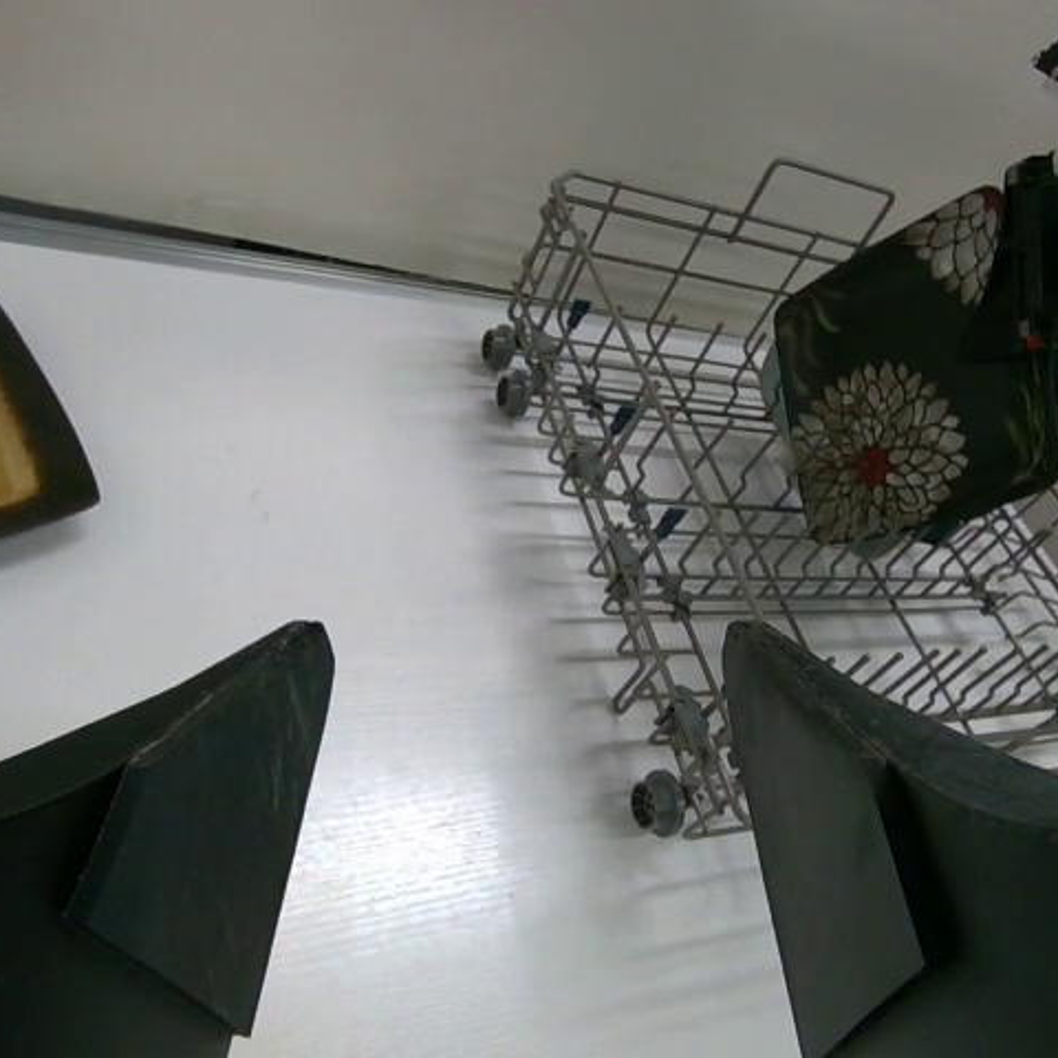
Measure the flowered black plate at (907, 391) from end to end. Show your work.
Actual size: about 19.4 cm
Endpoints: (859, 255), (975, 517)
Apparent size = sqrt((975 - 859)^2 + (517 - 255)^2) = 287 px
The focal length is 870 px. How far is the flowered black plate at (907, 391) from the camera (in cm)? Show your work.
Depth = focal length * actual size / apparent size = 870 * 19.4 / 287 = 58.8 cm
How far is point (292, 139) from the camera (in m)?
0.62
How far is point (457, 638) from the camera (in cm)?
51.6
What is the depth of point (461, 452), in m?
0.62
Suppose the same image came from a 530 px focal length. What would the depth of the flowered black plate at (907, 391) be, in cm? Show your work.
Depth = focal length * actual size / apparent size = 530 * 19.4 / 287 = 35.8 cm
